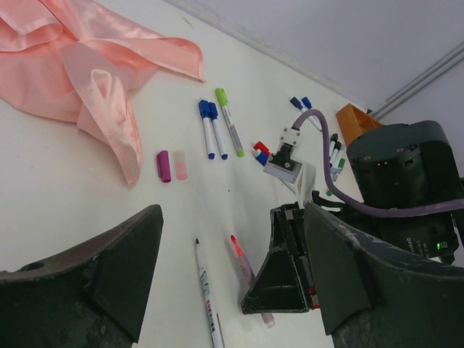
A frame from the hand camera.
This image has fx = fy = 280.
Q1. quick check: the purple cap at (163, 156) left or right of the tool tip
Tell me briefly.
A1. The answer is left.

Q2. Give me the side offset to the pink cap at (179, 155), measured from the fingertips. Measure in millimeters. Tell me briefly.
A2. 72 mm left to line up with the pink cap at (179, 155).

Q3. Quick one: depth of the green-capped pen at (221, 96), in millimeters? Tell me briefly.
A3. Close to 492 mm.

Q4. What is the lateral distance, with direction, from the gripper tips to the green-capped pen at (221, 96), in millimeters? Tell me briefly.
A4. Should be 21 mm left.

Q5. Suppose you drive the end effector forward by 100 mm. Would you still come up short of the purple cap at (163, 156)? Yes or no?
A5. yes

